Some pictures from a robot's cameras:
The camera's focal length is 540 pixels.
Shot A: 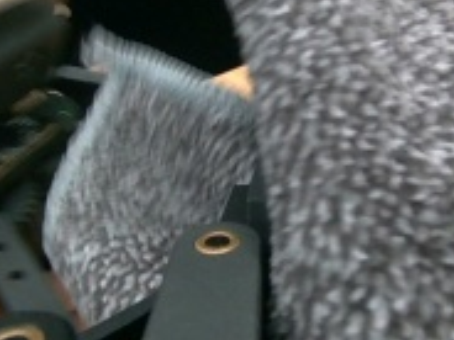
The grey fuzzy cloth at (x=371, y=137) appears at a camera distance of 66 millimetres.
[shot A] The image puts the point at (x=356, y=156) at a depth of 66 millimetres.
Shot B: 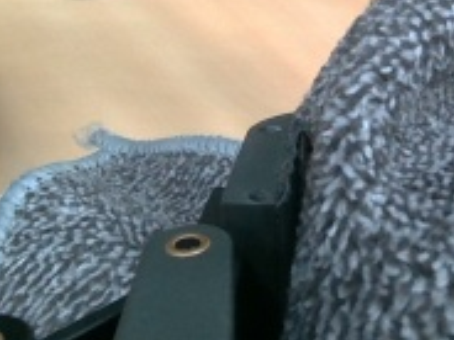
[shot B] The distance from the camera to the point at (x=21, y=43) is 297 millimetres.
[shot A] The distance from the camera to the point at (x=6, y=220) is 153 millimetres.
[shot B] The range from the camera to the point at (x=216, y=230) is 81 millimetres.
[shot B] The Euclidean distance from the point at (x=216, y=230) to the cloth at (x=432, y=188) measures 32 millimetres.
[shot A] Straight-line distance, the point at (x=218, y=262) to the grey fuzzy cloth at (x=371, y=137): 26 millimetres.
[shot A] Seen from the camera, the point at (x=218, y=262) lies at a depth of 72 millimetres.
